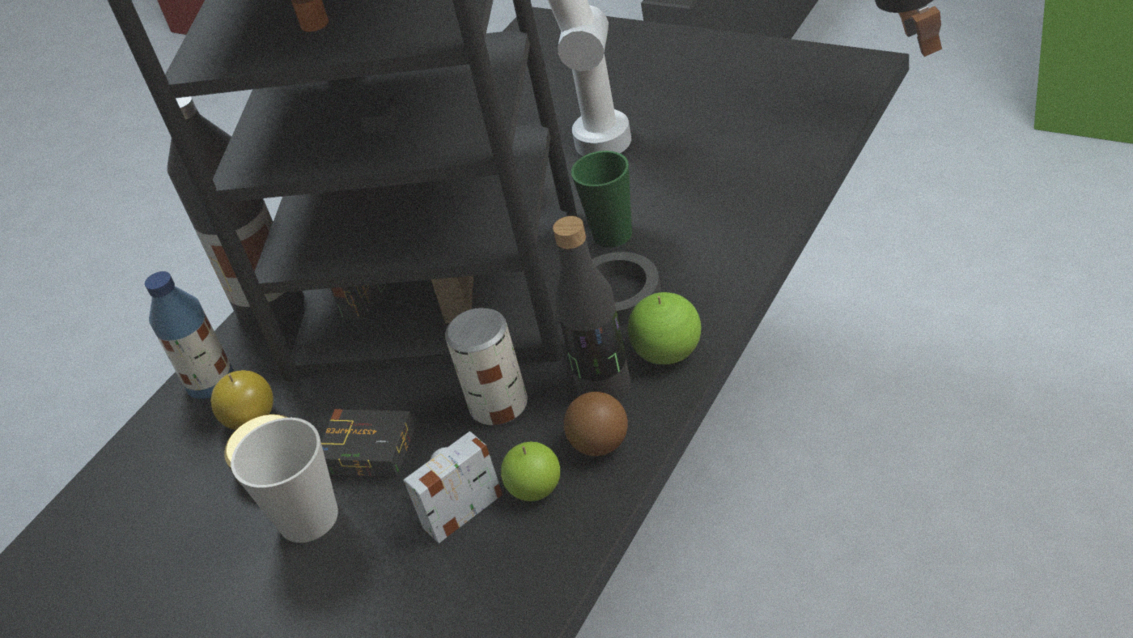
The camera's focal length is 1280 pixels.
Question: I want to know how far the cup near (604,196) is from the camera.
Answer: 1.53 metres

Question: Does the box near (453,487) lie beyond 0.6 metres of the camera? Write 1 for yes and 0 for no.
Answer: 1

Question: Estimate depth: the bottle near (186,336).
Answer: 1.45 metres

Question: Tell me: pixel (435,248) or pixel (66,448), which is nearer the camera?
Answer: pixel (435,248)

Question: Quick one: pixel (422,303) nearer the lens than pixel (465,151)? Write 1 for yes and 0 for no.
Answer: 0

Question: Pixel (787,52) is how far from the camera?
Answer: 1.84 metres

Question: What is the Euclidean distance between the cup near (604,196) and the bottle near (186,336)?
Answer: 0.51 metres

